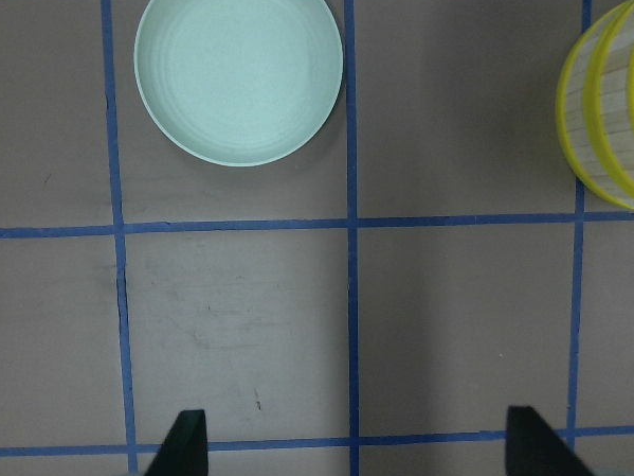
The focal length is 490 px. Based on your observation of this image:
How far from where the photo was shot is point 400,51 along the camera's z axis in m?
0.50

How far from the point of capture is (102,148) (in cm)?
49.7

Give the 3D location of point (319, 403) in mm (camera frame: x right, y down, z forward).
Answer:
(2, 179, 529)

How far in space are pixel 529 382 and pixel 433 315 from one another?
13.2 cm

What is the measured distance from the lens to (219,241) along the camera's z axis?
0.51m

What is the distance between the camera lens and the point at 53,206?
0.50 meters

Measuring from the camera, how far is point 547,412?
0.54 meters

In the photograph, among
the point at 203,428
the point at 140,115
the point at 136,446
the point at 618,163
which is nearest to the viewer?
the point at 203,428

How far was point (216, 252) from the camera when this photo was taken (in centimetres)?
51.1

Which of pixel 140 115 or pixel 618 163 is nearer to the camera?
pixel 618 163

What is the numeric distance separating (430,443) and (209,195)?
36.0 centimetres

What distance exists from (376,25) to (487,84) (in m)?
0.13

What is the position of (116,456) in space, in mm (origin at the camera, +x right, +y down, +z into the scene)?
(-217, 236, 528)

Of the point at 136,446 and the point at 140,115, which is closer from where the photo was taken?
the point at 140,115

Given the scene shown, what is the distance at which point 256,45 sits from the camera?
0.49 meters

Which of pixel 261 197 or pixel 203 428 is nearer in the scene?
pixel 203 428

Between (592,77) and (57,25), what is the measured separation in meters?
0.51

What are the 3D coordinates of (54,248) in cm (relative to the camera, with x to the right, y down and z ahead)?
(-27.1, 1.1, 50.5)

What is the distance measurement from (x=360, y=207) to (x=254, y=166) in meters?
0.12

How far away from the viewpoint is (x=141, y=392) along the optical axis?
0.52 metres

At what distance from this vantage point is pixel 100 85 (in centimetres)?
49.1

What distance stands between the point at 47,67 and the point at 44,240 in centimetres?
17.3

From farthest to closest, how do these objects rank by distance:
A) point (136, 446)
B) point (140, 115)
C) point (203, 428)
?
point (136, 446) > point (140, 115) > point (203, 428)
